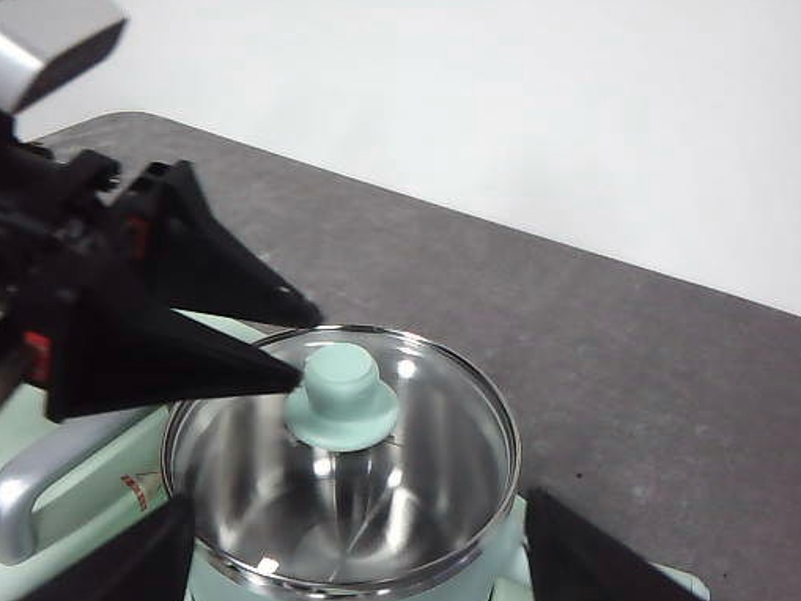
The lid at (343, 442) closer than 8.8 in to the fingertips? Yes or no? Yes.
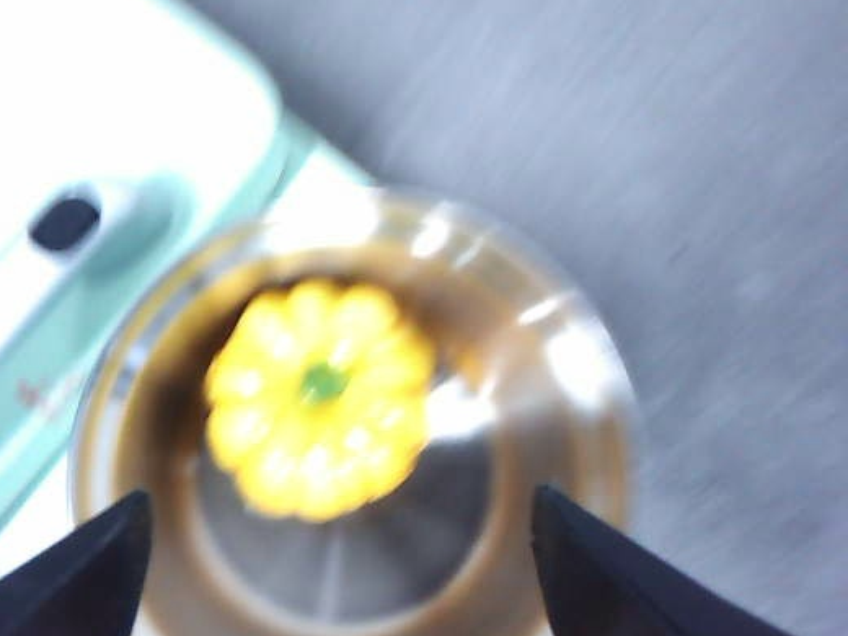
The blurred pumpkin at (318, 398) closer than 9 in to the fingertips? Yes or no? Yes.
